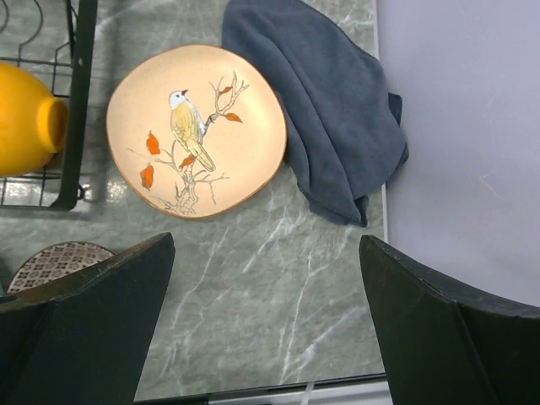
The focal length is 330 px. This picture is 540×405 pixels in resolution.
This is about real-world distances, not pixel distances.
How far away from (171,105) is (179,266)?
0.628ft

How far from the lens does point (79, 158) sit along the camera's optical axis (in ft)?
1.164

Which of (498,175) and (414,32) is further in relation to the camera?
(414,32)

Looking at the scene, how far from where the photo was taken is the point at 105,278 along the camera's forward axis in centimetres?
9.3

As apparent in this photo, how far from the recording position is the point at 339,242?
1.428ft

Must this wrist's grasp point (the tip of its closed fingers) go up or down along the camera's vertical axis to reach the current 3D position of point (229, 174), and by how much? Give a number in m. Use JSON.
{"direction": "up", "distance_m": 0.050}

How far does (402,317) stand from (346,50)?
429mm

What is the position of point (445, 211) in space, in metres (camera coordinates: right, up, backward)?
(0.196, -0.012, -0.383)

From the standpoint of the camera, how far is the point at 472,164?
1.130ft

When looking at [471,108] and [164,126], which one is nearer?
[471,108]

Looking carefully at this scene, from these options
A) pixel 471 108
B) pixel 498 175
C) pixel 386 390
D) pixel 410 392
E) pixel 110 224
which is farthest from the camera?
pixel 386 390

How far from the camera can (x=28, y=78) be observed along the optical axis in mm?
300

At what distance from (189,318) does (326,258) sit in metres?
0.184

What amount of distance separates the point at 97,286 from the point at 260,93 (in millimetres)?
350

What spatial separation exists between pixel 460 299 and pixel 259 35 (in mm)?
420

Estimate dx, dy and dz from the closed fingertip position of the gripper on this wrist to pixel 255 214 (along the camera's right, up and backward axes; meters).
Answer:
(-0.021, 0.001, -0.266)

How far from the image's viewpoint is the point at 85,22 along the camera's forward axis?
13.69 inches

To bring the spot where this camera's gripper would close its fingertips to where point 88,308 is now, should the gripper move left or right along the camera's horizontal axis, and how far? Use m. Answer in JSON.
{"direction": "left", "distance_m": 0.043}

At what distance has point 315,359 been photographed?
41.5 cm

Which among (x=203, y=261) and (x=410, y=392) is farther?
(x=203, y=261)

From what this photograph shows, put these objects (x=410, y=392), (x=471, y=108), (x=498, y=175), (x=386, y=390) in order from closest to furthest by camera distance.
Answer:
1. (x=410, y=392)
2. (x=498, y=175)
3. (x=471, y=108)
4. (x=386, y=390)

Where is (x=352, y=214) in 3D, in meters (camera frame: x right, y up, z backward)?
(0.090, -0.016, -0.393)

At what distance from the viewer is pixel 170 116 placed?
394 mm

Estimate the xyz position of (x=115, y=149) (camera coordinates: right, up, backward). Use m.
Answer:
(-0.178, 0.056, -0.365)

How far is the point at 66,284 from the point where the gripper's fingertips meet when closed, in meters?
0.080

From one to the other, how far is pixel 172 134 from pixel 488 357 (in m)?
0.386

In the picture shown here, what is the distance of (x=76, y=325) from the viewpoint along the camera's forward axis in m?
0.079
